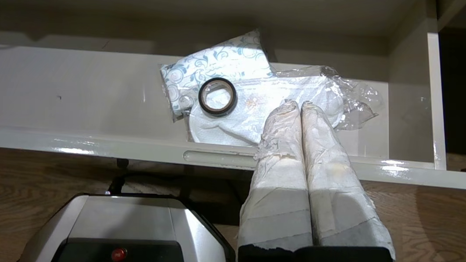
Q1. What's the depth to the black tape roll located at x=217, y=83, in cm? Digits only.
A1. 47.7

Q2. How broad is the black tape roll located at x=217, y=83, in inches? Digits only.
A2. 2.5

